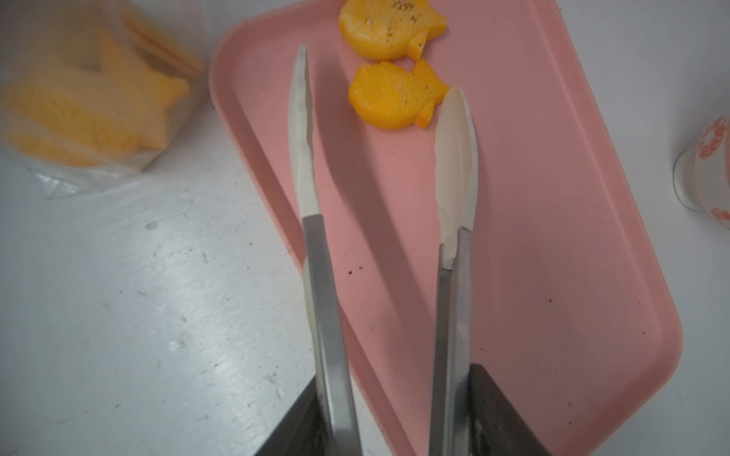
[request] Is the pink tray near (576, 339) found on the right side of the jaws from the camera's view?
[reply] yep
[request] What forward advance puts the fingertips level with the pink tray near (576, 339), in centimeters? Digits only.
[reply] 7.3
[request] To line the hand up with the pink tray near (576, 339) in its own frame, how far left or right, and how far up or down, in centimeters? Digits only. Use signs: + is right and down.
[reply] [13.7, 5.7]
